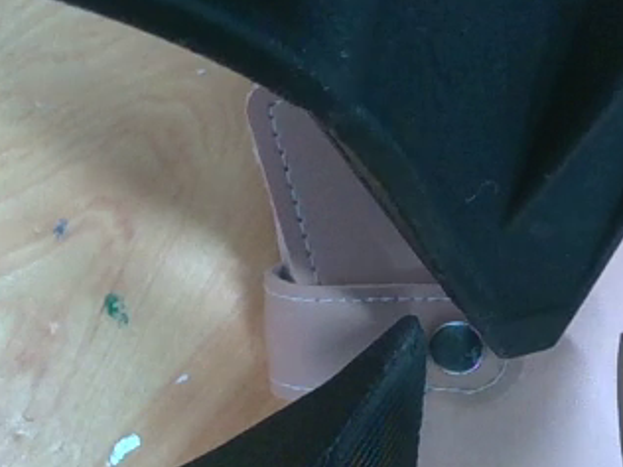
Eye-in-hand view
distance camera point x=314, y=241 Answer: 15.0cm.
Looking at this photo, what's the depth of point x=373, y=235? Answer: 15.1cm.
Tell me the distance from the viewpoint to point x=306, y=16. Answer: 6.7cm.
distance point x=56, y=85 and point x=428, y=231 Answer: 8.8cm.
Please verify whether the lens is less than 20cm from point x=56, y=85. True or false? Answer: True.
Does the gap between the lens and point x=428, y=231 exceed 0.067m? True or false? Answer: True.
